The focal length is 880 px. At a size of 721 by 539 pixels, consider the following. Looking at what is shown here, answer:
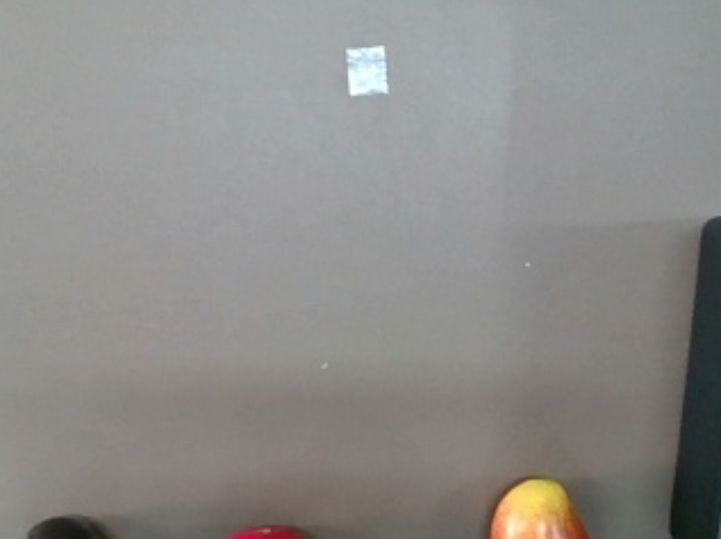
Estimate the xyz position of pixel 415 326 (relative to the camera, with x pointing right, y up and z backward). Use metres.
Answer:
(0.035, -0.037, -0.571)

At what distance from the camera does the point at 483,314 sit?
0.571 metres

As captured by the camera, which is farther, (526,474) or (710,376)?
(526,474)

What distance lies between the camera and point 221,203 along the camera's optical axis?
22.22 inches

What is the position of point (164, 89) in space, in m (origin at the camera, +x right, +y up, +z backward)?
(-0.123, 0.112, -0.559)

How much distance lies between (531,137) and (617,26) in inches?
3.43

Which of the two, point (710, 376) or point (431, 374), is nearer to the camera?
point (710, 376)

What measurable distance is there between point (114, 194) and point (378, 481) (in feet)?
0.828

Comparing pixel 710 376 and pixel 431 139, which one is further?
pixel 431 139

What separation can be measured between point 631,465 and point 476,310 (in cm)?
14.8

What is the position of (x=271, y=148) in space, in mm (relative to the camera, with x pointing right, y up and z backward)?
(-56, 76, -562)

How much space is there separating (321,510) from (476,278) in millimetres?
185

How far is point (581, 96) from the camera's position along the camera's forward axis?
56.1 centimetres

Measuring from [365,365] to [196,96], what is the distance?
0.660ft

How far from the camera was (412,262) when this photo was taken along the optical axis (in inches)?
22.36

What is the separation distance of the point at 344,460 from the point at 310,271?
0.416 feet

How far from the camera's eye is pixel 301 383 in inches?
22.59

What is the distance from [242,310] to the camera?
0.570 m

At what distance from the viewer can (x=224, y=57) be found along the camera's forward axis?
1.828 feet

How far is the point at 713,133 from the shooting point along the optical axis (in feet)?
1.846

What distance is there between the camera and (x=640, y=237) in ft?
1.864
